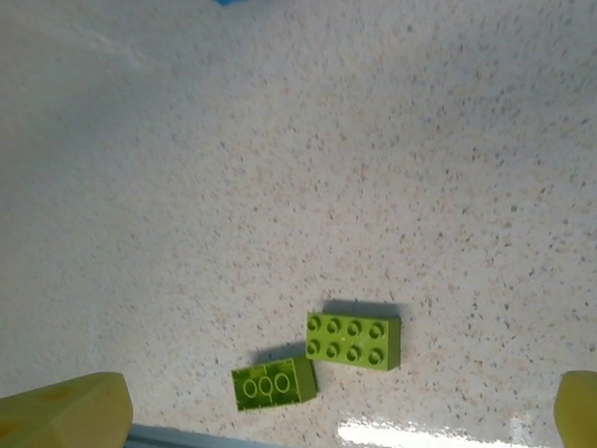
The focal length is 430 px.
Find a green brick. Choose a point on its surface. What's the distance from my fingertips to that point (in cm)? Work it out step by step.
Where the fingertips would meet: pixel (341, 393), depth ≈ 9.3 cm
Green brick: pixel (356, 341), depth ≈ 28.1 cm
Forward = object depth − fingertip depth = 28.1 − 9.3 = 18.8 cm
Right of the fingertips ≈ 1.3 cm
Down from the fingertips ≈ 3.6 cm
Distance = √(forward² + right² + down²) = √(18.8² + 1.3² + 3.6²) = 19.2 cm
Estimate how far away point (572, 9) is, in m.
0.242
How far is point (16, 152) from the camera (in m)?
0.633
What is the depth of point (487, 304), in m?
0.256
